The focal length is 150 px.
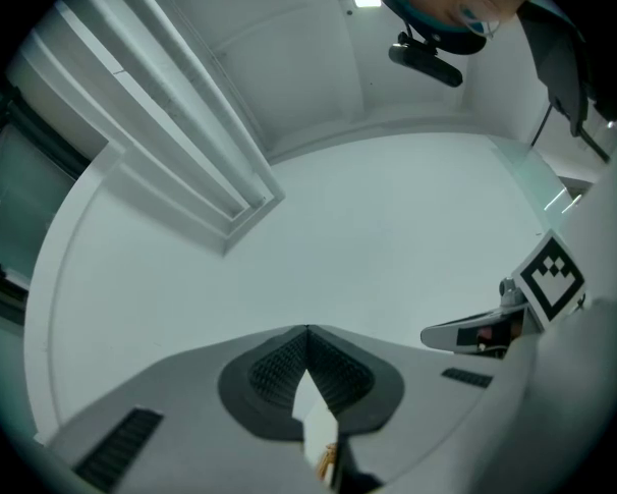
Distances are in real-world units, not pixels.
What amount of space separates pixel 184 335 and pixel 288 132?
2.215 metres

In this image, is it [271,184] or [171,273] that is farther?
[271,184]

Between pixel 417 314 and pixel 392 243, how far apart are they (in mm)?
351

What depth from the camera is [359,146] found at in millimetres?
1077

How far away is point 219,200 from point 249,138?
0.563 meters

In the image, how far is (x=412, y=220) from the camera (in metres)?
0.726

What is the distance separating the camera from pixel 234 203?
1.126m

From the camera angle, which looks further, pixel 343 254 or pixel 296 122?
pixel 296 122

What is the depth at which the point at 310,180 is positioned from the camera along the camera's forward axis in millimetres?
1072

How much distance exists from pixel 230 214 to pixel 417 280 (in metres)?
1.341

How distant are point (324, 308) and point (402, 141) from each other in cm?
135.1

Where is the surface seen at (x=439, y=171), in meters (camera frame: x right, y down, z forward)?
(0.862, -0.502, 0.779)

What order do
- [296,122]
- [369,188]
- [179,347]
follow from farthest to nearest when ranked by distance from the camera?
[296,122], [369,188], [179,347]

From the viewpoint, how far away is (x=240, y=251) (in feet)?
3.296

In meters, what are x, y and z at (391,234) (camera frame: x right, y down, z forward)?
(0.427, -0.064, 0.736)

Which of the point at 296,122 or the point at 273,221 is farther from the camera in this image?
the point at 296,122

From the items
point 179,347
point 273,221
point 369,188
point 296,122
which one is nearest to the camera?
point 179,347

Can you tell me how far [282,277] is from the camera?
82.9 cm

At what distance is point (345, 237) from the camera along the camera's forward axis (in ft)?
2.658

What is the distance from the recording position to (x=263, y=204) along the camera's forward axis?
1.121 metres

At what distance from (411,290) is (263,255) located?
829 mm

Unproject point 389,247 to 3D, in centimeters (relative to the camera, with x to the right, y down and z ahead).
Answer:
(40.4, -0.2, 71.6)

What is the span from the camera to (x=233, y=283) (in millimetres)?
910
